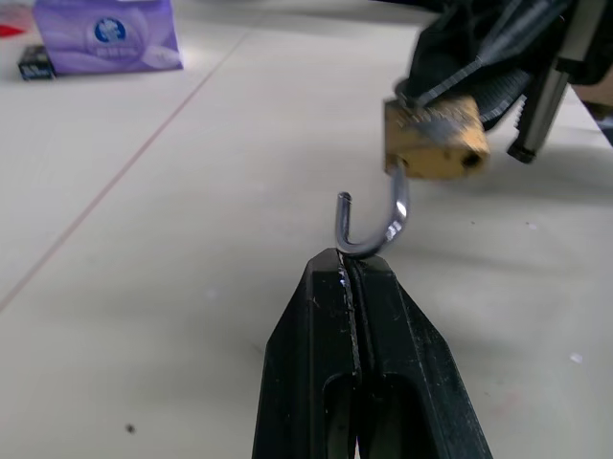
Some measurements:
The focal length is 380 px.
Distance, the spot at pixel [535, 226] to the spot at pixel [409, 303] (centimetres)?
Roughly 21.8 cm.

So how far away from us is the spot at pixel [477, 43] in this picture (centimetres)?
It's about 9.4 cm away.

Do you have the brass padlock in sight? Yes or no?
yes

